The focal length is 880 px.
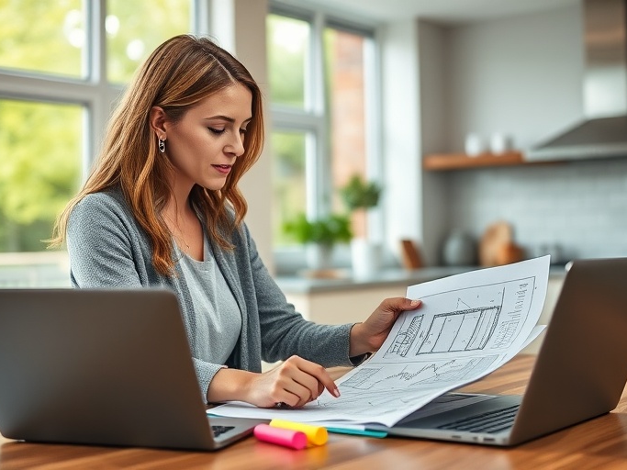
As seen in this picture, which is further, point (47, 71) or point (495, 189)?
point (495, 189)

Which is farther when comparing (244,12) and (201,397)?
(244,12)

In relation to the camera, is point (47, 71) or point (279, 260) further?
point (279, 260)

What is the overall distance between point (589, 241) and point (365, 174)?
1.54 meters

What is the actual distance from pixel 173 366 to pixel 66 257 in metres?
3.38

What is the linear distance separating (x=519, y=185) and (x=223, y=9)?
7.73 feet

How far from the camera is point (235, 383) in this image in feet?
4.36

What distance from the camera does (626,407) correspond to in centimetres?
134

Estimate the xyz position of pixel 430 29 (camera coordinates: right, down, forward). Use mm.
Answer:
(786, -1383, 5938)

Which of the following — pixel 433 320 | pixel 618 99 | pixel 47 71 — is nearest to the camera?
pixel 433 320

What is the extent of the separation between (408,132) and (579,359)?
480cm

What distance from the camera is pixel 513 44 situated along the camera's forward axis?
5743mm

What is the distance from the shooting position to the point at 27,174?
161 inches

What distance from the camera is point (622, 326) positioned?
1.25m

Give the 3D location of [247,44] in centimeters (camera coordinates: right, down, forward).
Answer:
(-33, -96, 443)

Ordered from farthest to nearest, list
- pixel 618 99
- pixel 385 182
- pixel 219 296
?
1. pixel 385 182
2. pixel 618 99
3. pixel 219 296

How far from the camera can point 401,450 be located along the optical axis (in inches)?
41.7

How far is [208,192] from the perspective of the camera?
1.90 metres

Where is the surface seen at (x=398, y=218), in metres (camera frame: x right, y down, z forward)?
(0.58, -0.11, 5.96)

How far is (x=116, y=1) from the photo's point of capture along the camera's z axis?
14.2ft

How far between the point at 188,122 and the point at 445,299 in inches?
24.4

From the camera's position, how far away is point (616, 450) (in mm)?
1053

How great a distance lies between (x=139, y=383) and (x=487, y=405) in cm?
53
